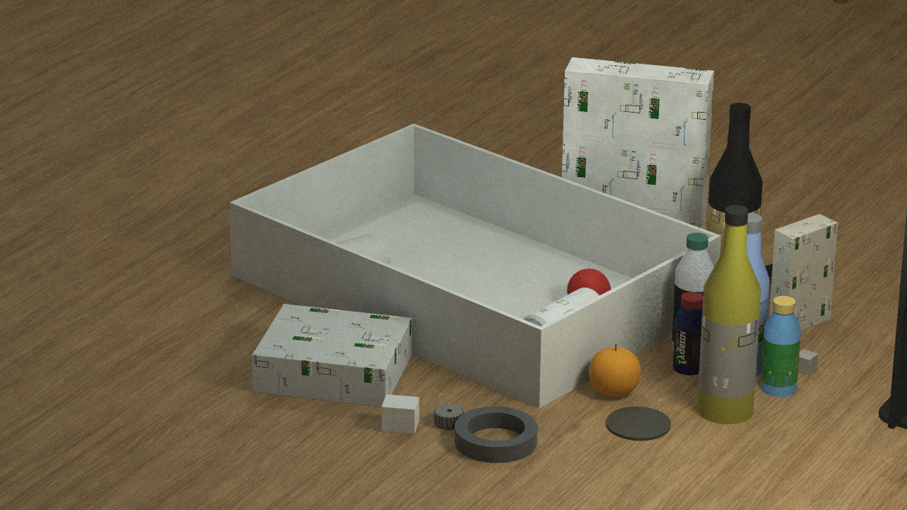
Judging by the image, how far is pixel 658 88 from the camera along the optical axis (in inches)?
160.44

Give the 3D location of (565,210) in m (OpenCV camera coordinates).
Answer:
(0.169, -0.068, 4.166)

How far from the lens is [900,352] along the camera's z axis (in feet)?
11.46

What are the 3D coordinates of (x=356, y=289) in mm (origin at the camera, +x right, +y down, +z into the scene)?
(-139, 49, 3942)

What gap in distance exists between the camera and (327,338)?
3819 millimetres

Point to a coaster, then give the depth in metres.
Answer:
(638, 423), 3.720 metres

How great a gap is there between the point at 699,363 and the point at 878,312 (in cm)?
41.7

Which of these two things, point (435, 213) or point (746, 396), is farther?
point (435, 213)

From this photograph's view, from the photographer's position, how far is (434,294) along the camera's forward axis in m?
3.83

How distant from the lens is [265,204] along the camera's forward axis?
13.523 feet

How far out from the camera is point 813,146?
179.86 inches

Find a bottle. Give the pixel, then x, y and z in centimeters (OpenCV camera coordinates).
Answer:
(781, 349), at (44.6, 12.9, 376.7)

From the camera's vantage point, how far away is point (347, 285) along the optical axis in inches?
155.58

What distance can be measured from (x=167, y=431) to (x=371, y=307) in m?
0.39

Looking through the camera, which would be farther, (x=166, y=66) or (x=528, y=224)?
(x=166, y=66)

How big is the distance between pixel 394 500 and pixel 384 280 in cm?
44.8

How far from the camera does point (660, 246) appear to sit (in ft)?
13.32

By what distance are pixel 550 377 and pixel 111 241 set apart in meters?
0.82

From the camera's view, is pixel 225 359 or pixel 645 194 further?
pixel 645 194
